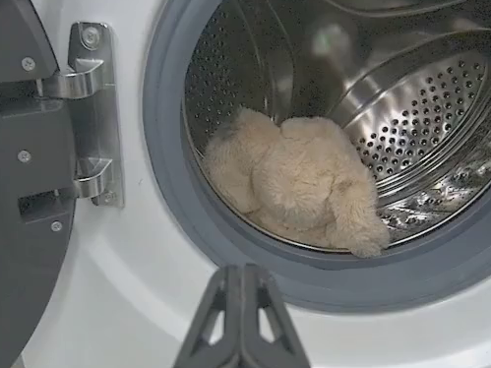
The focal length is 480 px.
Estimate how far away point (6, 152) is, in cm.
29.9
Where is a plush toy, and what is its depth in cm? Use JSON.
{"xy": [285, 170], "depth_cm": 48.0}
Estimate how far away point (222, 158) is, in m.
0.504
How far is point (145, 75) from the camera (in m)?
0.351
